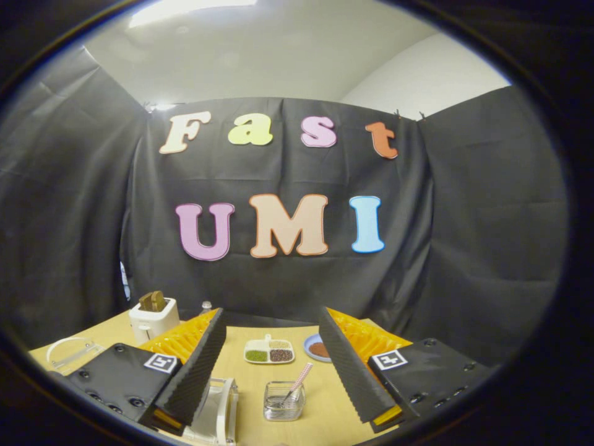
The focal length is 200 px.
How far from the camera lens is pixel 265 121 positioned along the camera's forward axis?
1.089 metres

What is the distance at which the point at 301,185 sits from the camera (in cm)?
103.9

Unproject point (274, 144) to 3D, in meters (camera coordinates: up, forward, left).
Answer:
(0.509, 1.064, 0.117)

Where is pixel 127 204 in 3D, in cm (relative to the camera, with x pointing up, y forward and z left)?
(13.8, 87.6, 97.7)

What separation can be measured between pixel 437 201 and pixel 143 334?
1.563m

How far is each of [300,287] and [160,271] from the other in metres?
0.738

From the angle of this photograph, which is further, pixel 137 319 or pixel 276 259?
pixel 276 259

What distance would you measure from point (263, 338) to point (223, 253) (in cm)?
50.2

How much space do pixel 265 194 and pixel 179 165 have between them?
546 mm

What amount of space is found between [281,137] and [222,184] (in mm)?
460

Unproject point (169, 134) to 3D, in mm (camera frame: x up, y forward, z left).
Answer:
(663, 986, 789)

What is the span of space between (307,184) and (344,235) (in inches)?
13.76

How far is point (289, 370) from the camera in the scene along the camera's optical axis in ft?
1.435

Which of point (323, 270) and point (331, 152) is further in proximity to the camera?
point (331, 152)

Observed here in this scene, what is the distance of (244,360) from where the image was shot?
48.1 cm

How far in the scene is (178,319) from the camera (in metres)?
0.568

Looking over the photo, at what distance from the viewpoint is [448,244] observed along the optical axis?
89.0 cm

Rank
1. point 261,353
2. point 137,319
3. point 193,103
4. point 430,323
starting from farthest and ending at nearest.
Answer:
1. point 193,103
2. point 430,323
3. point 261,353
4. point 137,319

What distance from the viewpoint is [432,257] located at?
3.201 feet

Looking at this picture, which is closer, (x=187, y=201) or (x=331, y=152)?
(x=187, y=201)

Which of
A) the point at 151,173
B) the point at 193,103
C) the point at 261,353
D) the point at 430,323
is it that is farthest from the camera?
the point at 193,103

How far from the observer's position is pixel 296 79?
6.614ft

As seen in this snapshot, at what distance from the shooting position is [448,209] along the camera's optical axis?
36.64 inches
